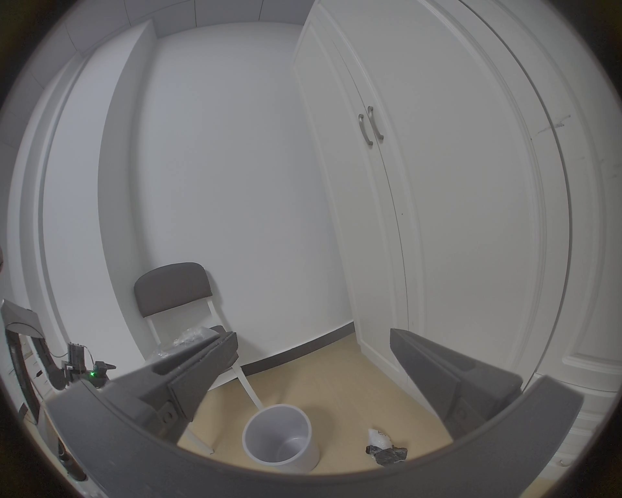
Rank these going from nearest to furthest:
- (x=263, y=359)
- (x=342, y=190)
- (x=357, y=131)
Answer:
(x=357, y=131) → (x=342, y=190) → (x=263, y=359)

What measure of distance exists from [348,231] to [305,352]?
0.858 meters

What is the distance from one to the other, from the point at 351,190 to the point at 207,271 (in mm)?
814

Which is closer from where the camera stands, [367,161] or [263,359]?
[367,161]

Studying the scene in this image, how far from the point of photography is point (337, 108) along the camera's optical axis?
0.497m

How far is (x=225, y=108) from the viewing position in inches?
30.15

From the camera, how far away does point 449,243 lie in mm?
306

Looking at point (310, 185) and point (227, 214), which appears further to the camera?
point (310, 185)

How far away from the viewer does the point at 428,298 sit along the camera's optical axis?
15.36 inches

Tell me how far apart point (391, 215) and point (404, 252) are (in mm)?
114

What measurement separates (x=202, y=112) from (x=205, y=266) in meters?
0.941

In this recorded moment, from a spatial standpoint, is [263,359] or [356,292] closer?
[356,292]

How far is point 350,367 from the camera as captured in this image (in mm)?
824

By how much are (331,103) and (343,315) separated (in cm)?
119.5

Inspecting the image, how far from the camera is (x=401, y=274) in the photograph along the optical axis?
0.472 m

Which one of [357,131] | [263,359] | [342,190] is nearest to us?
[357,131]

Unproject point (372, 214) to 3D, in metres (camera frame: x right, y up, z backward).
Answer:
(0.204, 0.118, -0.527)

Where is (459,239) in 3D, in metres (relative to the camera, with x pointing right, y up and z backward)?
(0.316, 0.022, -0.281)

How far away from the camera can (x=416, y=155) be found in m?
0.316

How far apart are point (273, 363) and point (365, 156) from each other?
3.958ft

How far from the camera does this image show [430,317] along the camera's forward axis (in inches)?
15.44

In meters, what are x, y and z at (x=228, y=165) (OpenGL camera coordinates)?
(-0.460, 0.468, -0.812)

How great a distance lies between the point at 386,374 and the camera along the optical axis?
69.6 cm
